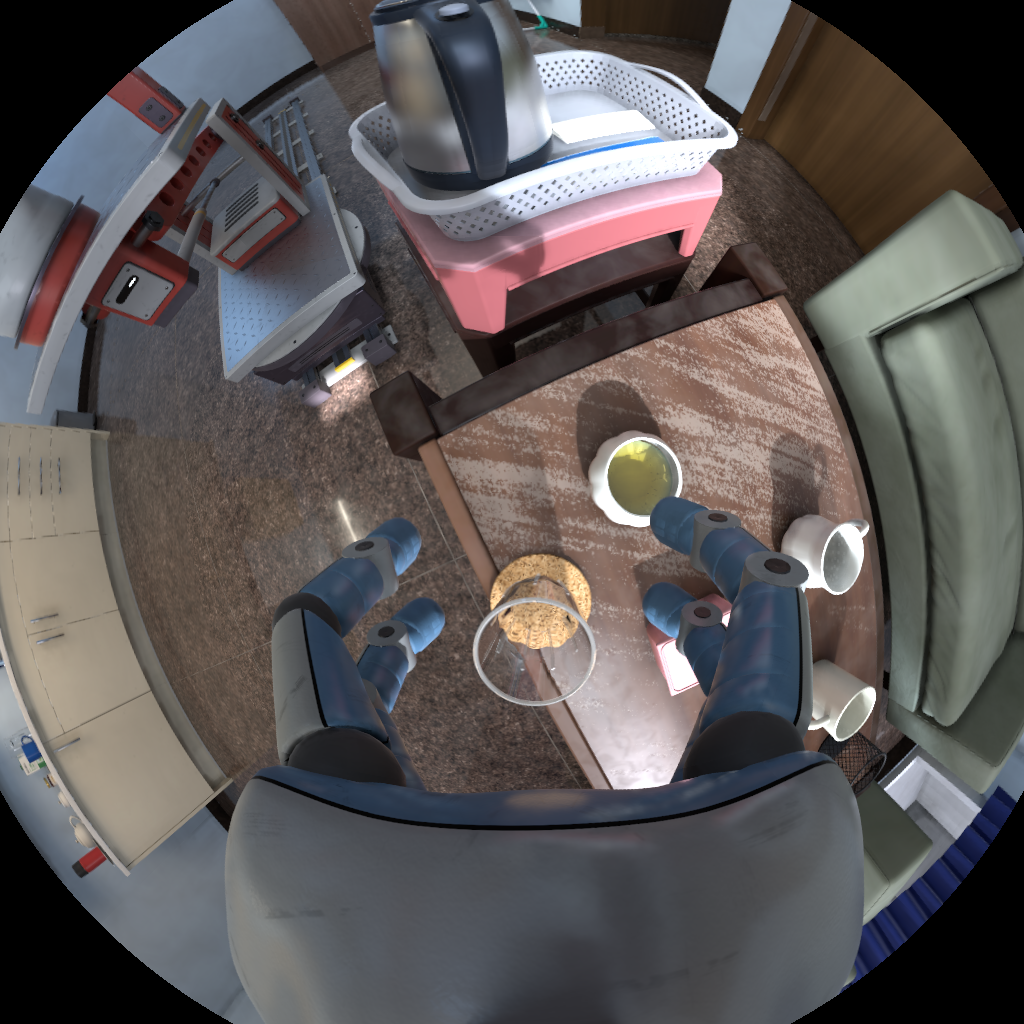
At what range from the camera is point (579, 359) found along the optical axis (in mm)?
328

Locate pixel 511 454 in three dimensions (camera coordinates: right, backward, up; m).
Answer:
(0.000, -0.337, 0.056)

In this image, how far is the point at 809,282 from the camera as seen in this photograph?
26.19 inches

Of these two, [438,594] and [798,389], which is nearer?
[798,389]

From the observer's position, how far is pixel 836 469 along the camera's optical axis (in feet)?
0.967

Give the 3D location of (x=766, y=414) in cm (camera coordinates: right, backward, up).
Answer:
(27.9, -30.4, 10.7)

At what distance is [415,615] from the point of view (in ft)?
0.428

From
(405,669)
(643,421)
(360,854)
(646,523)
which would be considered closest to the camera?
(360,854)

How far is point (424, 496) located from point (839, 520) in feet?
2.658

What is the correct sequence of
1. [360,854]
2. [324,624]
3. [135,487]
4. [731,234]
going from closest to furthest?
[360,854]
[324,624]
[731,234]
[135,487]

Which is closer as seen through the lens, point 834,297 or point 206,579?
point 834,297

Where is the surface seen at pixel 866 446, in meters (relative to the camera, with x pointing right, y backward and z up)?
(0.824, -0.508, 0.152)

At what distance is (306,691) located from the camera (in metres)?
0.046

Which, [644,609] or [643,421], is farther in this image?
[643,421]

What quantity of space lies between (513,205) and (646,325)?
18.5 centimetres

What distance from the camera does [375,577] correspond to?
0.321 ft

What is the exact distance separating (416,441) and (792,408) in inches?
16.63

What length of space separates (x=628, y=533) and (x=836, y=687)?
0.330 m

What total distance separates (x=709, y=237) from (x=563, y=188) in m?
0.912

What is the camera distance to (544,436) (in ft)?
1.090

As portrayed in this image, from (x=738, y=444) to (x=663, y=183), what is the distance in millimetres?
292

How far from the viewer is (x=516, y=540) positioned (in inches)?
13.41

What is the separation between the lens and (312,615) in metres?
0.069
